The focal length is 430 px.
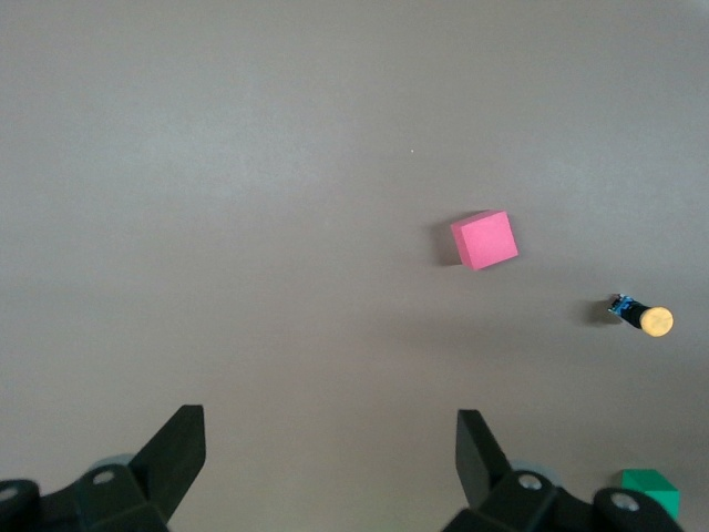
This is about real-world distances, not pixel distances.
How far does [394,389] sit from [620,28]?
0.574 metres

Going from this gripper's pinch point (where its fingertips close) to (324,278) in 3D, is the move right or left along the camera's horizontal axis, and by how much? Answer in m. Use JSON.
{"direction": "left", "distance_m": 0.038}

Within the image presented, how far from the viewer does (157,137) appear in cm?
57.8

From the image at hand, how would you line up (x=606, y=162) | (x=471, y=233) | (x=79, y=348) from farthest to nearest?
(x=79, y=348) > (x=606, y=162) > (x=471, y=233)

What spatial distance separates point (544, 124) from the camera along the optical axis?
57.3 cm

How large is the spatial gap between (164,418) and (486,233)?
1.755ft

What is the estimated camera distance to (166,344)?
622 millimetres

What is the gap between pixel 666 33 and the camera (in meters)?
0.554

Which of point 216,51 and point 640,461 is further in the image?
point 640,461

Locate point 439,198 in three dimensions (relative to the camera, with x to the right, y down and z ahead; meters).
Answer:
(0.111, -0.098, 0.589)

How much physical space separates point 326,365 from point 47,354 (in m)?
0.410

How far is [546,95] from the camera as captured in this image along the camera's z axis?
1.862ft

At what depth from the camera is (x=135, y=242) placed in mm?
600

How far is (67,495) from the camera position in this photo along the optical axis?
104mm

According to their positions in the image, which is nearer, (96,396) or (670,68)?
(670,68)

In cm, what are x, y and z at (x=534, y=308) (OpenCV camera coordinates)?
(25.2, 5.4, 61.2)

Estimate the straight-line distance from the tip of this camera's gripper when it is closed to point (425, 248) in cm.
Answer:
45.7

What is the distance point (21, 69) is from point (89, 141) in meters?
0.121

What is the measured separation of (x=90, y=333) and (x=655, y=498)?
2.758 feet

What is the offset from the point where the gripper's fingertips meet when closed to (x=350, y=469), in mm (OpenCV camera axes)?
(-1, 240, 487)

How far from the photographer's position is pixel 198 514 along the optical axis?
2.181 ft

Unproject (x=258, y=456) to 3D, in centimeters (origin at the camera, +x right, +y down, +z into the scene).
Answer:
(-15.1, 28.1, 64.9)

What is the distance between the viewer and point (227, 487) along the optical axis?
2.156ft

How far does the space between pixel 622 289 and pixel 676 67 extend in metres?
0.302

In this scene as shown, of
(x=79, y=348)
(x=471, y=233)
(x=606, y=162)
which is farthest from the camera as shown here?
(x=79, y=348)

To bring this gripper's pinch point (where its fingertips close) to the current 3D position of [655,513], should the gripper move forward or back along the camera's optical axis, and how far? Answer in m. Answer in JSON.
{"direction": "back", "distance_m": 0.071}

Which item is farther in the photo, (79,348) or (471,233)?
(79,348)
